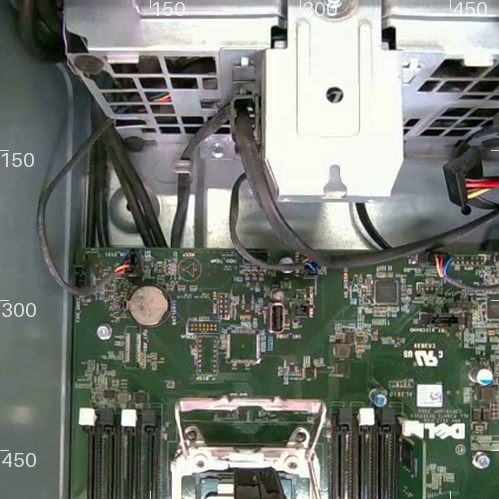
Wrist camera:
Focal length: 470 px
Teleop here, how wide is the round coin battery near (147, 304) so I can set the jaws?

2.2 centimeters

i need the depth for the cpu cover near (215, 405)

24.0 centimeters

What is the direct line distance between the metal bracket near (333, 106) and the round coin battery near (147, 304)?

12.9 centimeters

